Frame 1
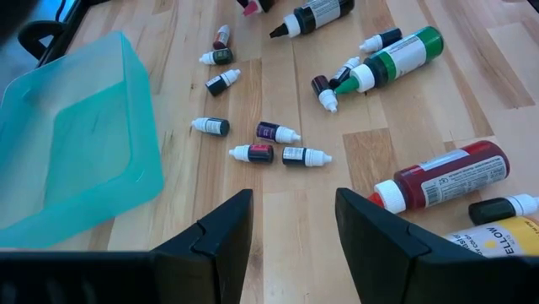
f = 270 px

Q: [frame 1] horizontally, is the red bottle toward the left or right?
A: Right
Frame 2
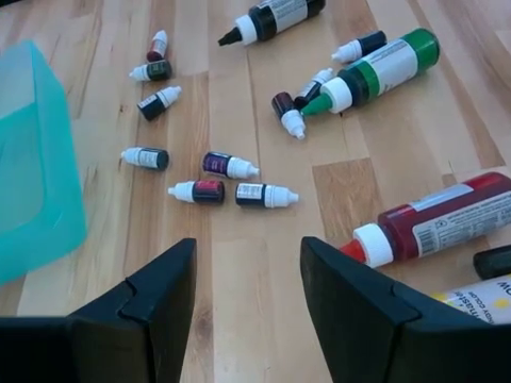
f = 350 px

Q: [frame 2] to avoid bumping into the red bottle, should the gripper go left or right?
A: Left
